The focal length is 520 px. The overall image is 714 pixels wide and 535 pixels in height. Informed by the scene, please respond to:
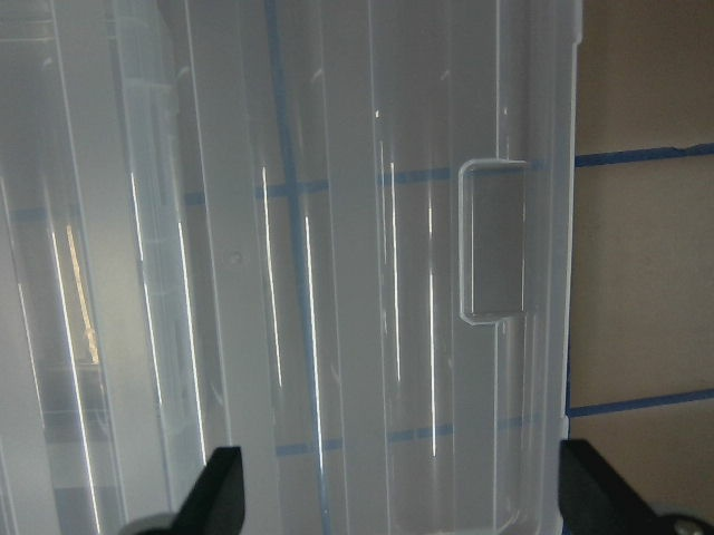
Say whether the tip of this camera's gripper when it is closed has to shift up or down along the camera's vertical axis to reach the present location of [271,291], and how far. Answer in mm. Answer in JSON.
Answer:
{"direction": "up", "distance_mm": 37}

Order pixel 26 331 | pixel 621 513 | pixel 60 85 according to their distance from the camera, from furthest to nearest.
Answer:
pixel 26 331 → pixel 60 85 → pixel 621 513

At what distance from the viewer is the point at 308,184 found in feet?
1.441

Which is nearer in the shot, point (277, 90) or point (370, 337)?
point (277, 90)

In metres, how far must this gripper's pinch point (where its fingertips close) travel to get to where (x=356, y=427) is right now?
0.339

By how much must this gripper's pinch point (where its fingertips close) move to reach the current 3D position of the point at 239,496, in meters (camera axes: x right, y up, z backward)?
(-0.045, -0.005, 0.018)

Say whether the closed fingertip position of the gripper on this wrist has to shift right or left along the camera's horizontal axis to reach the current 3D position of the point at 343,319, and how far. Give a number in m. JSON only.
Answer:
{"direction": "left", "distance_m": 0.026}

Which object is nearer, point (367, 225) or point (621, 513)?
point (621, 513)

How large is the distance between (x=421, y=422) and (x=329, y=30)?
0.356 m

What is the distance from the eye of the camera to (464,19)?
16.79 inches

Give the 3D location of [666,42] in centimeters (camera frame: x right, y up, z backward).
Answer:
(26.6, 19.5, -44.6)

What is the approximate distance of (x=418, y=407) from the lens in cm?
48.8

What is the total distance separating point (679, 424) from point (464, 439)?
0.221 meters

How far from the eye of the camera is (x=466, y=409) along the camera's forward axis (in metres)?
0.493

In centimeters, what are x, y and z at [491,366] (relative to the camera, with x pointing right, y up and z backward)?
(12.4, -9.3, -48.7)

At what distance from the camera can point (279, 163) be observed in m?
0.434

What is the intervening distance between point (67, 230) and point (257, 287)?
0.160 m

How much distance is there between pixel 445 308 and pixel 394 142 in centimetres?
15.5

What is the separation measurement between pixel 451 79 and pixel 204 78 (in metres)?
0.202

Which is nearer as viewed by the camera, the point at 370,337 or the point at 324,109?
the point at 324,109

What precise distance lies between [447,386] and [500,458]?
95 millimetres

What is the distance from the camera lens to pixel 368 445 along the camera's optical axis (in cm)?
49.0

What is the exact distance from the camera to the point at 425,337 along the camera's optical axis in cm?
47.6

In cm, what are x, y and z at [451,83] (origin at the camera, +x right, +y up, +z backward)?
(7.7, 15.5, -43.5)

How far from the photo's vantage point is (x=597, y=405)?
0.506m

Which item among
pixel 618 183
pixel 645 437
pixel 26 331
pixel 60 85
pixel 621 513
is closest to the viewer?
pixel 621 513

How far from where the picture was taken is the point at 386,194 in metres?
0.448
